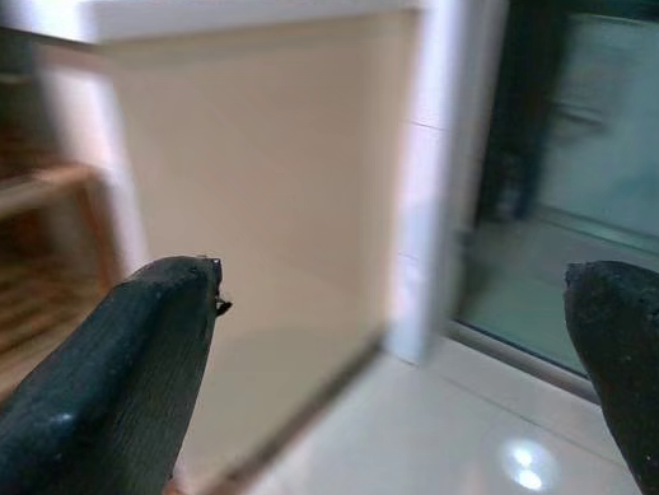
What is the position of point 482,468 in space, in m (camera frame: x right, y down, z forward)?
(0.273, 0.392, 0.913)

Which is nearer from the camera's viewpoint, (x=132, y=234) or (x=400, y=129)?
(x=132, y=234)

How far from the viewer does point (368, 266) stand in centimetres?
89.2

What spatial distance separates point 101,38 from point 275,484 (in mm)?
751

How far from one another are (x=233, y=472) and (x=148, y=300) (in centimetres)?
89.2

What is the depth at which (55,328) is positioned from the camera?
630 mm

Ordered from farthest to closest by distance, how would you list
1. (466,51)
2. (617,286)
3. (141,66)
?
(466,51) → (141,66) → (617,286)

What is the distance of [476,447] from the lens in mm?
949

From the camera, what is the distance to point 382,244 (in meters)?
0.89

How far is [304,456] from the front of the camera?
942mm

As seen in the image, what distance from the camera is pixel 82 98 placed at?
19.31 inches

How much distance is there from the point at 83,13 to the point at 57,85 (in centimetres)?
10.6

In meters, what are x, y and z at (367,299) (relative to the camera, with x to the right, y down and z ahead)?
(0.069, 0.093, 0.931)

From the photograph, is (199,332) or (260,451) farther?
(260,451)

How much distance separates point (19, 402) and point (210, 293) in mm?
39

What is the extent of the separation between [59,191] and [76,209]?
24 mm

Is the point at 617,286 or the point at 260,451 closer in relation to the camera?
the point at 617,286

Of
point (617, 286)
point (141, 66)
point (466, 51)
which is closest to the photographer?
point (617, 286)

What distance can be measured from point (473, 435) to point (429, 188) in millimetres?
481

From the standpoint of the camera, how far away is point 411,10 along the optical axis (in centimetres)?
76.0

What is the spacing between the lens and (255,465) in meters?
0.91

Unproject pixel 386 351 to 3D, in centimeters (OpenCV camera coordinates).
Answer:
(12.1, 21.8, 108.3)

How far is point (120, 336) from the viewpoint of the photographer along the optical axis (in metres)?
0.07
